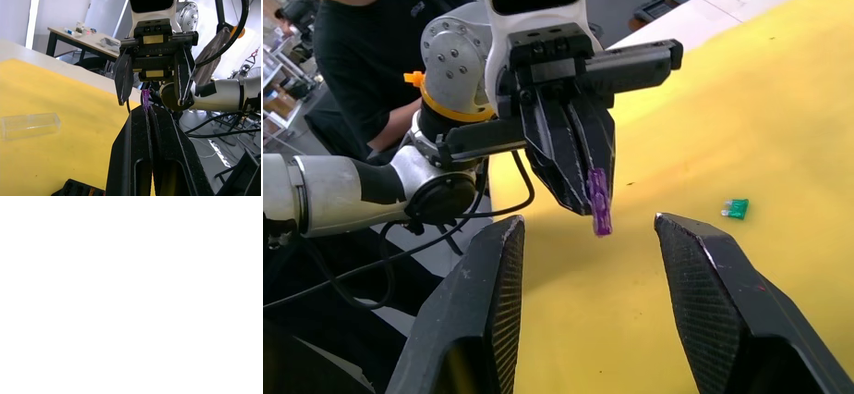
From the camera's viewpoint, the farther of the surface at [245, 115] and the surface at [131, 62] is the surface at [245, 115].
From the lens, the surface at [218, 91] is about 32.7 cm away.
The surface at [164, 148] has a depth from the camera of 6.1 cm.
In the real scene, the surface at [131, 62] and the surface at [49, 120] are separated by 26.6 cm, point to point.
Of the surface at [70, 186] and the surface at [154, 64], the one with the larger depth is the surface at [70, 186].
The Euclidean distance from the surface at [154, 64] to the surface at [245, 115] measures 25.4 cm.
The camera is separated from the surface at [49, 120] by 34.7 cm.
Measured in 3D, the distance from the surface at [164, 148] to the surface at [70, 186] is 19.8 cm.
